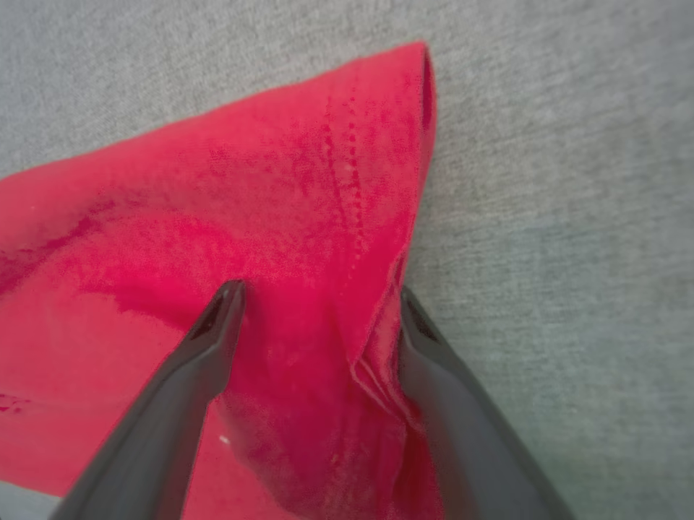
Using depth, how far is the spot at pixel x=14, y=121 from the spot at pixel x=33, y=348?
about 0.101 metres

Depth of the spot at pixel x=101, y=117 from the viewer?
about 0.117 metres

what is distance of the spot at pixel x=33, y=348 to the camera
about 0.141 metres

Find the distance between the spot at pixel x=14, y=121 and the camera.
about 0.132 metres

What's the depth to the spot at pixel x=32, y=115?
about 0.128 metres

Could you tell me how far apart the spot at pixel x=101, y=117 and the spot at pixel x=32, y=115 really are?
about 0.043 metres

Given 0.2 metres, is the spot at pixel x=453, y=316 nearer the camera than that? (Y/N)
Y

need distance the spot at pixel x=543, y=107 to the spot at pixel x=338, y=300
about 0.066 metres

